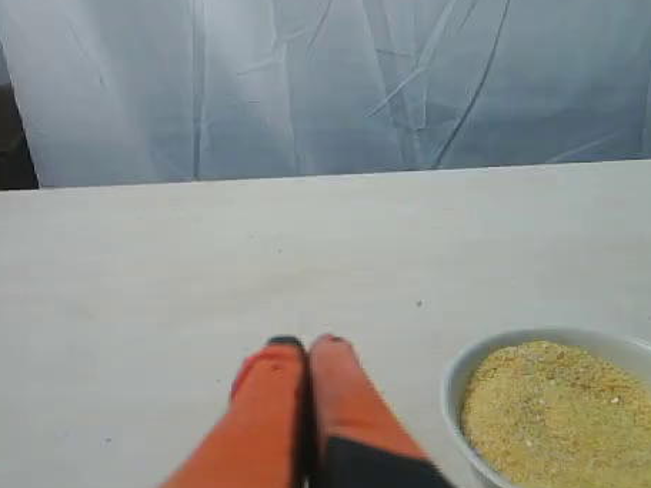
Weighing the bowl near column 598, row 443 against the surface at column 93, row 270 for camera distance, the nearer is the bowl near column 598, row 443.
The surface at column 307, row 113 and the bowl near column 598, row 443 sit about 55 cm from each other.
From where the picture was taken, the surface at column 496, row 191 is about 64 cm away.
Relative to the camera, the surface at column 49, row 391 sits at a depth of 44 cm.
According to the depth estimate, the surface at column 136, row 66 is 77 cm from the camera.
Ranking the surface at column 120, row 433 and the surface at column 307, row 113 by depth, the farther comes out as the surface at column 307, row 113.
